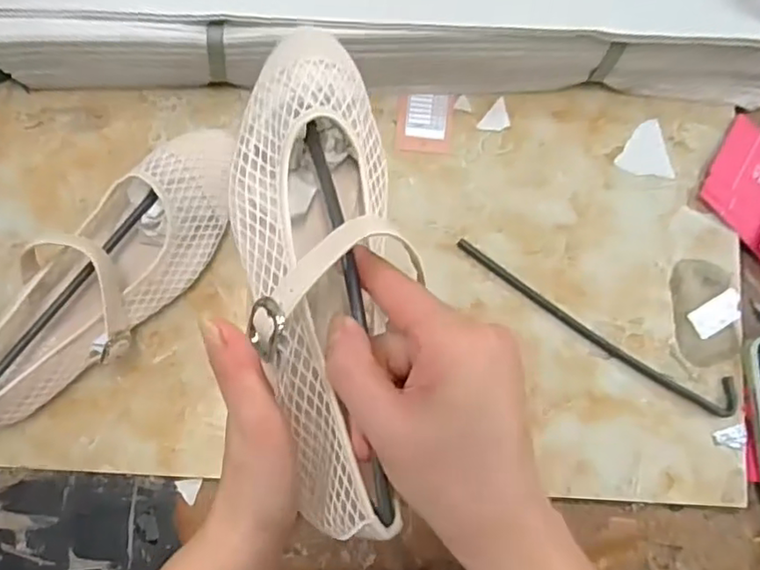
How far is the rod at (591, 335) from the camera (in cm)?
42.7
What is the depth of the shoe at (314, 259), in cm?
28.8
